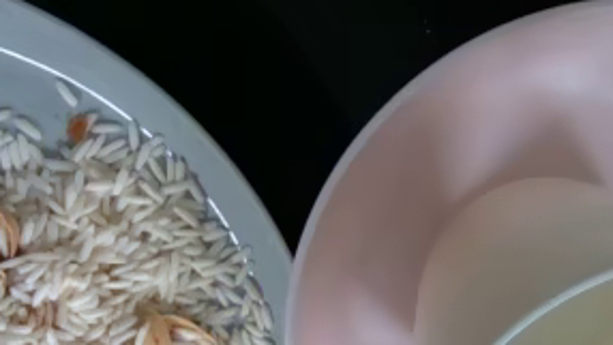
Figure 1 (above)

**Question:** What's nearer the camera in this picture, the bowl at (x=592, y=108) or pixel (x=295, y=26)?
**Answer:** The bowl at (x=592, y=108)

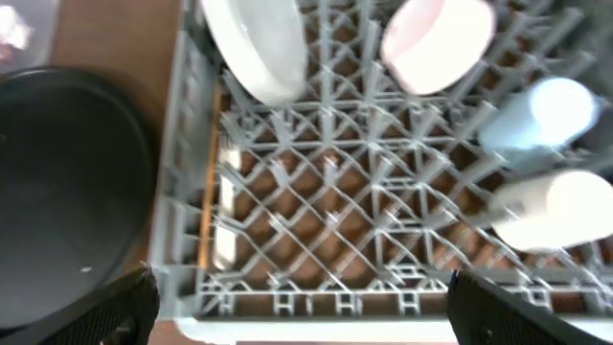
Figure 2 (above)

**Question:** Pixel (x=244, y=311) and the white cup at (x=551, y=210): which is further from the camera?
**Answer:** Pixel (x=244, y=311)

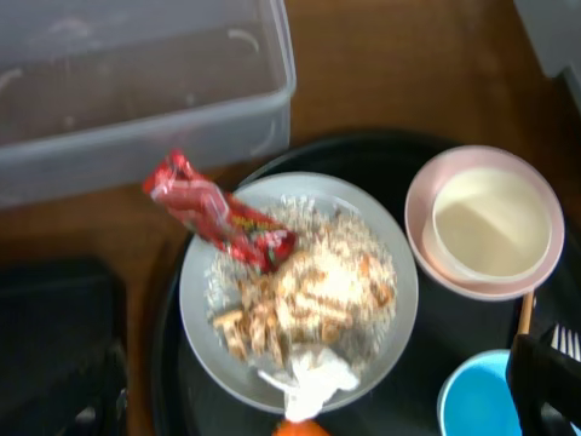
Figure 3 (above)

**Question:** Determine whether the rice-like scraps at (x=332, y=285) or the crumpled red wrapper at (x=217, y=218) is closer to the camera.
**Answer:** The crumpled red wrapper

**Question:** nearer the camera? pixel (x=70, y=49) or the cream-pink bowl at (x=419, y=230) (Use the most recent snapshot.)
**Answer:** The cream-pink bowl at (x=419, y=230)

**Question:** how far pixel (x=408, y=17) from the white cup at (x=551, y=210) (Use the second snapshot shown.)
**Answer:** 25 cm

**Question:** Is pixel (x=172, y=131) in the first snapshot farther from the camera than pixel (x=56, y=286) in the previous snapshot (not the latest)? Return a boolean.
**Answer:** False

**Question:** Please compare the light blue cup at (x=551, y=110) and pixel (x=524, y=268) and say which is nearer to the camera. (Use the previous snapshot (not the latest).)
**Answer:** The light blue cup at (x=551, y=110)

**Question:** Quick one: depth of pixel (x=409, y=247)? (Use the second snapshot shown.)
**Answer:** 35 cm

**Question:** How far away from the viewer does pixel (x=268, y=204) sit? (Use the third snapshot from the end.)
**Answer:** 17 cm

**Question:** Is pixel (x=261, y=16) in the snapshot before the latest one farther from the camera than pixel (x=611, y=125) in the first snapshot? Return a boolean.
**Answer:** True

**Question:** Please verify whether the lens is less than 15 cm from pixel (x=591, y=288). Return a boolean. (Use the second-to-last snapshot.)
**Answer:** False

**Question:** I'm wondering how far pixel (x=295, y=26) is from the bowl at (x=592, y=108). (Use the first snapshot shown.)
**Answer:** 7 cm

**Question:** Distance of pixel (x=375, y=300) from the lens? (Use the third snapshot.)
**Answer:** 31 cm

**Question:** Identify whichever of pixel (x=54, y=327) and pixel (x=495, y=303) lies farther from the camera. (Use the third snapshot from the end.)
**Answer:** Pixel (x=54, y=327)

